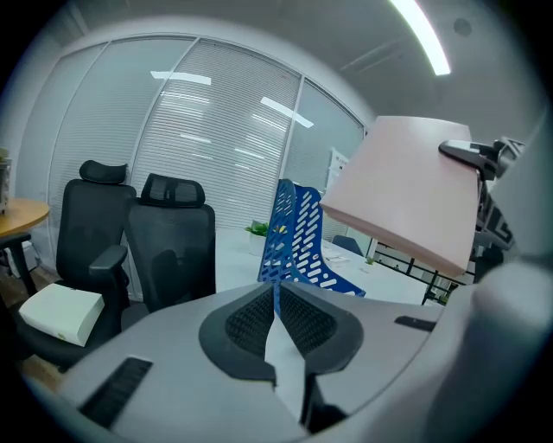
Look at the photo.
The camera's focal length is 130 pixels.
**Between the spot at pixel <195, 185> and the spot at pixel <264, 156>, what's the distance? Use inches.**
around 21.3 inches

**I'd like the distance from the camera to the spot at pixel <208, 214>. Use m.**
around 0.747 meters

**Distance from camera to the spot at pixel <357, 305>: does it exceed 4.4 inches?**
no

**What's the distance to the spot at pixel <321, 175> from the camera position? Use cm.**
around 121.6 centimeters

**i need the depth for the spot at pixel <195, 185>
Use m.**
around 0.687 meters

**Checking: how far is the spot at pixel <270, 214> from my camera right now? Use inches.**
around 40.5 inches

